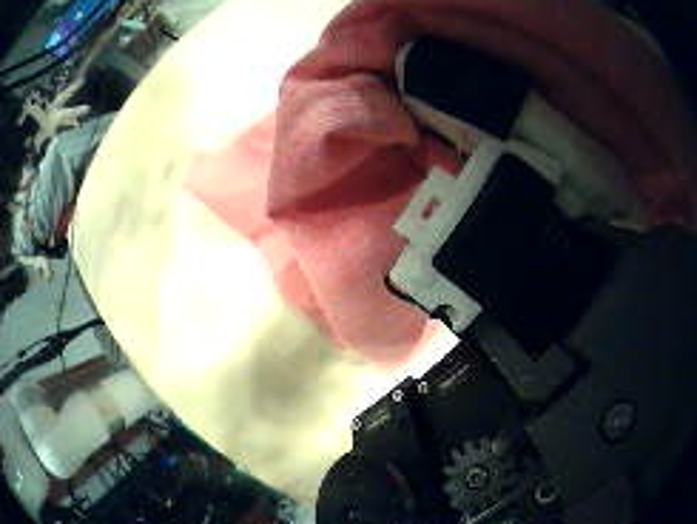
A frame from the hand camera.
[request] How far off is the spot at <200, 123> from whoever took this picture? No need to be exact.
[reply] roughly 23 centimetres
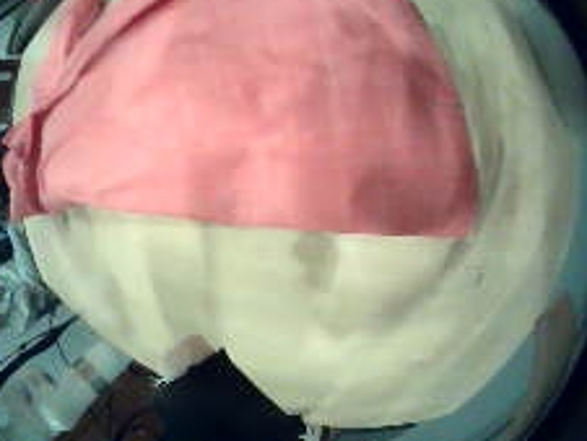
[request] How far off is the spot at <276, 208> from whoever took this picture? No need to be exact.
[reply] roughly 13 centimetres
